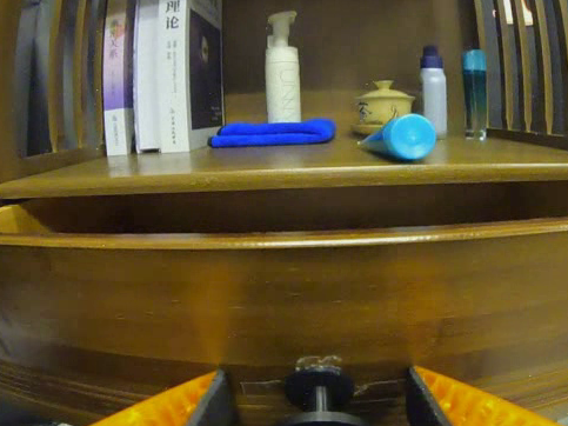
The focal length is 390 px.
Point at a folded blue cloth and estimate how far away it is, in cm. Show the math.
Position in the image: (273, 133)
Edge pixels: (212, 137), (336, 130)
Span in pixels = √((336 - 212)² + (137 - 130)²) = 124 px
Physical span ≈ 13.9 cm
Distance from the camera = focal length · physical span / span in pixels = 390 · 13.9 / 124 = 43.7 cm
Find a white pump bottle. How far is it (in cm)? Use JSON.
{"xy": [282, 73], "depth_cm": 44.3}
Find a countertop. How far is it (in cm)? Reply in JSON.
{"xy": [104, 179], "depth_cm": 23.8}
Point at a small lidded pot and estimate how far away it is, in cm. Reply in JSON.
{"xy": [383, 105], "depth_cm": 43.9}
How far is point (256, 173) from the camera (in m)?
0.23
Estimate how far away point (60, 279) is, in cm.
13.2
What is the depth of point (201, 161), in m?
0.30
